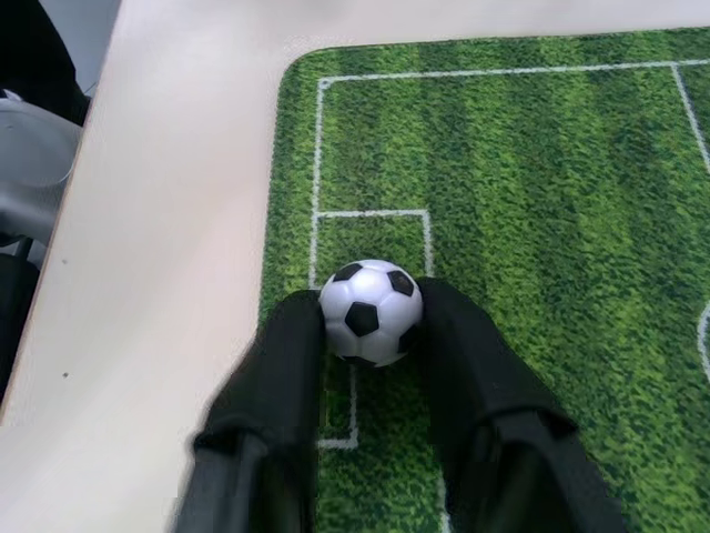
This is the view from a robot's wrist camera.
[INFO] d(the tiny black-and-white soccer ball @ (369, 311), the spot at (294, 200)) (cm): 5
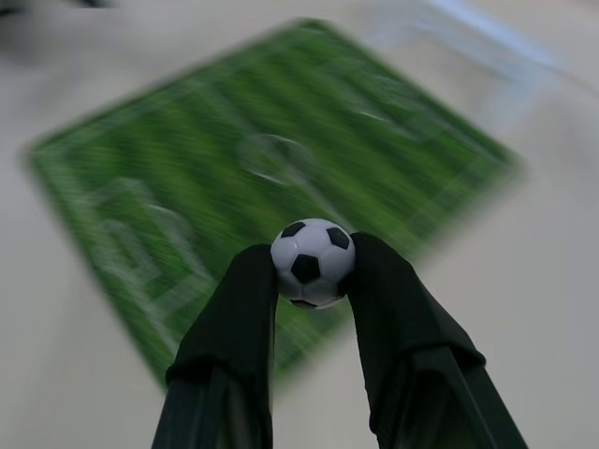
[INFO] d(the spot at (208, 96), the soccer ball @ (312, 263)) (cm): 20
